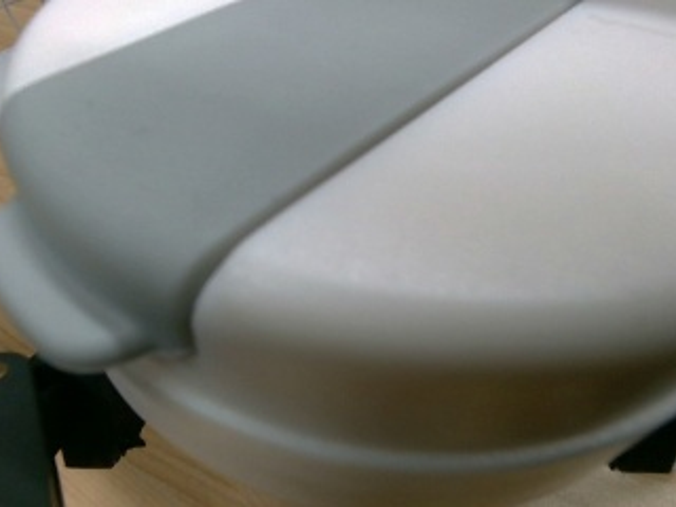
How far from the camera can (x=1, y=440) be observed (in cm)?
5.8

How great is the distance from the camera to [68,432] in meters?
0.080

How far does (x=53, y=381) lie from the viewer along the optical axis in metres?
0.076

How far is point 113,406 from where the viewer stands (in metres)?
0.080
